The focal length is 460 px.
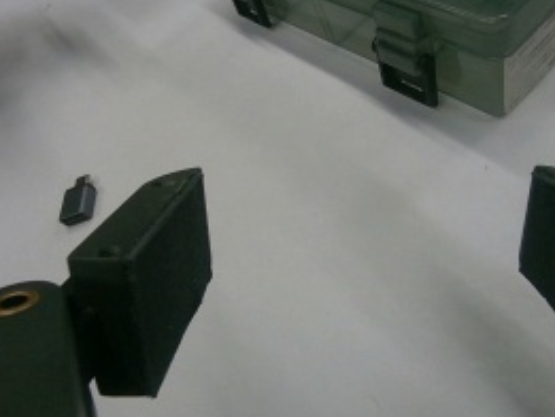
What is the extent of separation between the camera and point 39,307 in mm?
70

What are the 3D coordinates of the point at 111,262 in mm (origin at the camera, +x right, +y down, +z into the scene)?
(-24, 8, 70)

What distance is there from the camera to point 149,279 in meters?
0.076

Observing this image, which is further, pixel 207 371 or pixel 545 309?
pixel 207 371

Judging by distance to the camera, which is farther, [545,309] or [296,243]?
[296,243]

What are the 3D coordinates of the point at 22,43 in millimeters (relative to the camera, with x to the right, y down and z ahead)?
(-194, -127, 379)

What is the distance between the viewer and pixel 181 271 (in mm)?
89

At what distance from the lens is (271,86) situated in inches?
9.06

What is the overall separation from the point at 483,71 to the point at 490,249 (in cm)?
6.1

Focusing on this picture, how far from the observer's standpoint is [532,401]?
0.378 ft

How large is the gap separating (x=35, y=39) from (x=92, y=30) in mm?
61

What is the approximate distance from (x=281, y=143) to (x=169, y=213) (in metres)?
0.127

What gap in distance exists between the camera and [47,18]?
386 mm

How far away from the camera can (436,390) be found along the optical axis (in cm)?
12.7

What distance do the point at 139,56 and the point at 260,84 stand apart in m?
0.104

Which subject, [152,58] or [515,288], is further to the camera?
[152,58]

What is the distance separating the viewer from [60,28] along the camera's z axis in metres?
0.366

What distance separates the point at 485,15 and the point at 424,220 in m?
0.068

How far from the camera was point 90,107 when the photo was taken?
0.288 m

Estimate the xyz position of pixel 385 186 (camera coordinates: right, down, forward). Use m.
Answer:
(0.041, -0.008, 0.171)

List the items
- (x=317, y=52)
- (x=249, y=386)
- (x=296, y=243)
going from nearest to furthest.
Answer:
(x=249, y=386) < (x=296, y=243) < (x=317, y=52)

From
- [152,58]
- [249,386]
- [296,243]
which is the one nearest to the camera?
[249,386]

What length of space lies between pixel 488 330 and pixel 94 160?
0.213 metres
